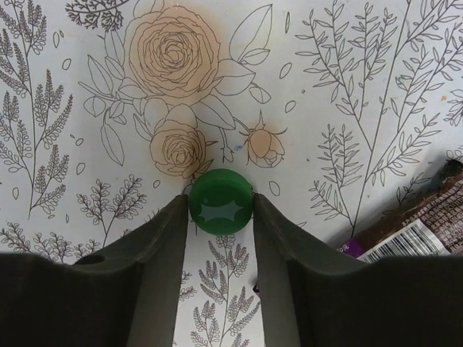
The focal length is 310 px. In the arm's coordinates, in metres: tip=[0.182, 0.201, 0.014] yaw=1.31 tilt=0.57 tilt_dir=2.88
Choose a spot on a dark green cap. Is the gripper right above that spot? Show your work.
Dark green cap: at (221, 200)
Going straight down, the gripper lands at: (219, 199)
Gap right in the picture ≈ 0.001 m
Gap up in the picture ≈ 0.003 m
Picture right, in the arm's axes = (cos(yaw), sin(yaw)) = (cos(1.31), sin(1.31)) = (0.258, 0.966)
Picture up, in the arm's axes = (-sin(yaw), cos(yaw)) = (-0.966, 0.258)
Move = gap right × picture right + gap up × picture up = 0.001 × (0.258, 0.966) + 0.003 × (-0.966, 0.258) = (-0.003, 0.002) m
New position = tip + move = (0.182, 0.201) + (-0.003, 0.002) = (0.179, 0.203) m
Length of the move = √((-0.003)² + 0.002²) = 0.004 m
Lined up (within 0.02 m)? 0.004 < 0.02, so yes
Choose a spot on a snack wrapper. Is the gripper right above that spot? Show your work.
Snack wrapper: at (433, 220)
Going straight down, the gripper lands at: (219, 199)
Gap right in the picture ≈ 0.094 m
Gap up in the picture ≈ -0.003 m
Picture right, in the arm's axes = (cos(yaw), sin(yaw)) = (cos(1.31), sin(1.31)) = (0.258, 0.966)
Picture up, in the arm's axes = (-sin(yaw), cos(yaw)) = (-0.966, 0.258)
Move = gap right × picture right + gap up × picture up = 0.094 × (0.258, 0.966) + (-0.003) × (-0.966, 0.258) = (0.027, 0.090) m
New position = tip + move = (0.182, 0.201) + (0.027, 0.090) = (0.209, 0.291) m
Length of the move = √(0.027² + 0.090²) = 0.094 m
Lined up (within 0.02 m)? 0.094 ≥ 0.02, so no
